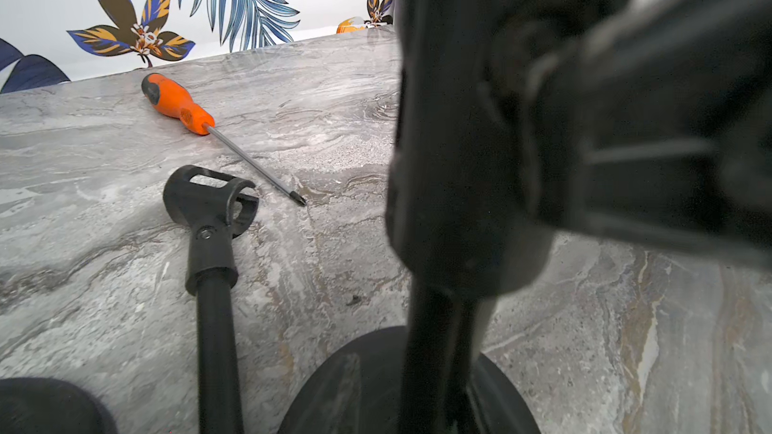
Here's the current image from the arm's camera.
In photo terms, if a rope tied to the microphone clip at [210, 199] is pulled rightwards, does the microphone clip at [210, 199] move away from the centre or toward the centre?
Options: toward the centre | away from the centre
toward the centre
Sorting objects by depth in ascending order, with depth measured from the camera, which comes last, the microphone clip at [210, 199] or the screwdriver at [179, 105]?
Options: the microphone clip | the screwdriver
the screwdriver
A helper must lay a rope straight from the camera to one object. Which requires the shortest rope, the screwdriver at [179, 105] or the microphone clip at [210, 199]?
Options: the microphone clip | the screwdriver
the microphone clip
With the least rotation, the arm should get the pole at [216, 342] off the edge of the image. Should the camera yaw left or right?
Options: right | left
right
